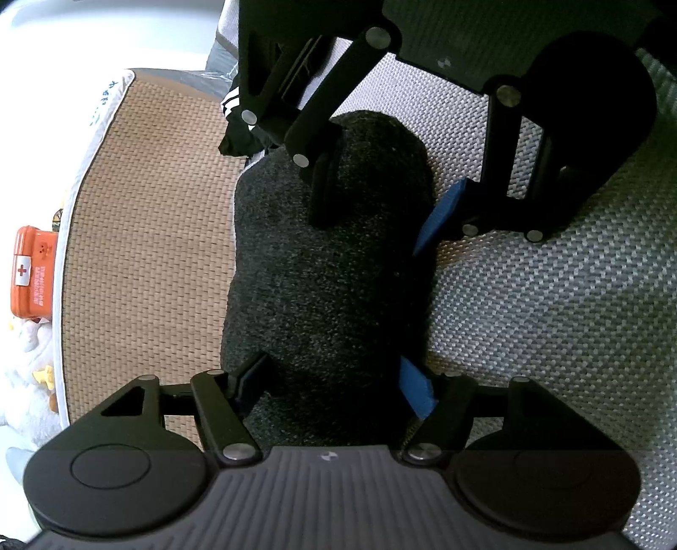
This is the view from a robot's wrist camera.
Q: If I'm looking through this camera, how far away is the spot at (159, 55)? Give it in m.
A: ~0.706 m
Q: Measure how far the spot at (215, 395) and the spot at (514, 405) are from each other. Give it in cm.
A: ~9.2 cm
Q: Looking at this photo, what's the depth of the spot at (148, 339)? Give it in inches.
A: ~21.7 in
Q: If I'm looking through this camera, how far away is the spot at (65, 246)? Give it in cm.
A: ~50.6 cm
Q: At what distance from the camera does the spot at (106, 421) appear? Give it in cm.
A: ~6.1 cm
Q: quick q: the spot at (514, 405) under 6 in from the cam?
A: yes
